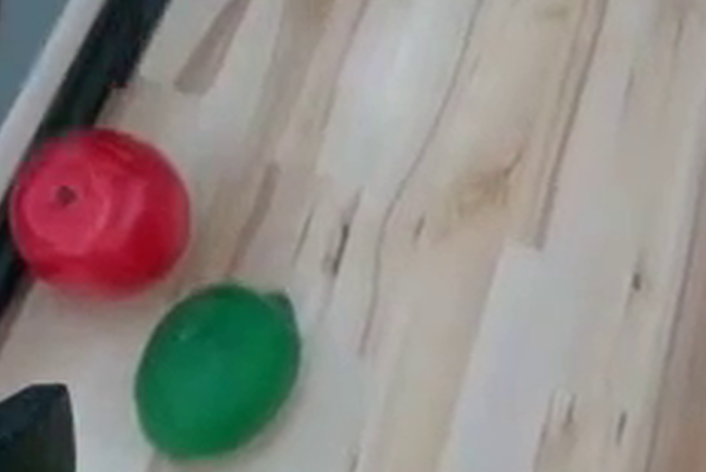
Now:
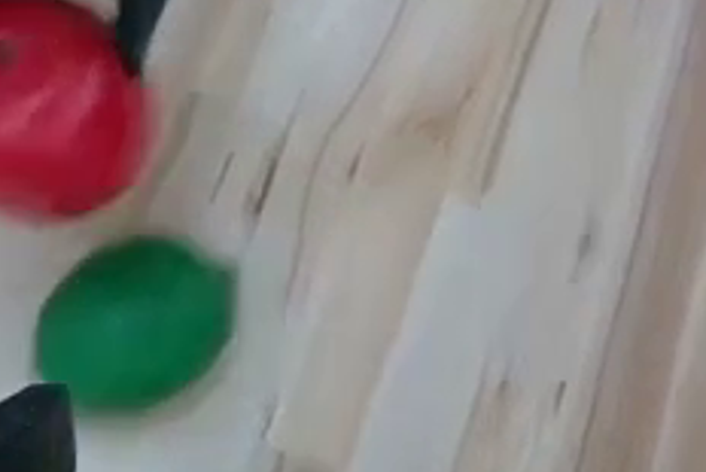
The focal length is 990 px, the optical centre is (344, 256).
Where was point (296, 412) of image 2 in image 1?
[379, 451]
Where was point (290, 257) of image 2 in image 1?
[365, 311]
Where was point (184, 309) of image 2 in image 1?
[275, 361]
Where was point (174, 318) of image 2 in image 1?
[267, 370]
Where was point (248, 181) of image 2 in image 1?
[325, 241]
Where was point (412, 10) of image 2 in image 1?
[462, 82]
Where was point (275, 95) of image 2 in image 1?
[343, 167]
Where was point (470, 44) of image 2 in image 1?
[516, 108]
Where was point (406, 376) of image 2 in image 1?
[477, 414]
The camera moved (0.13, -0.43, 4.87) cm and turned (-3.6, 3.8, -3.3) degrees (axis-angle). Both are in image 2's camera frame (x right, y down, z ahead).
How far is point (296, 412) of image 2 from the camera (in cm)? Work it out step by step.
Match in image 1: (379, 451)
Lens distortion: small
With the camera's turn undone = (379, 451) rotated by (3.6, -3.8, 3.3) degrees = (304, 387)
Disparity in y = 387 − 412 = -25 px
Pixels from centre = 387 − 256 = 131 px
Depth = (focal length × move down − pixels from centre × move ahead) ÷ disparity = (990 × (-0.43) − 131 × 4.87) ÷ (-25) = (-425.7 − 637.97) ÷ (-25) = -1063.67 ÷ (-25) = 42.5 cm
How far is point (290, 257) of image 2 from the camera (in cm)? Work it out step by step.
Match in image 1: (365, 311)
Lens distortion: small
With the camera's turn undone = (365, 311) rotated by (3.6, -3.8, 3.3) degrees = (298, 248)
Disparity in y = 248 − 257 = -9 px, too small to triangulate
Estimated depth ≈ 45.5 cm
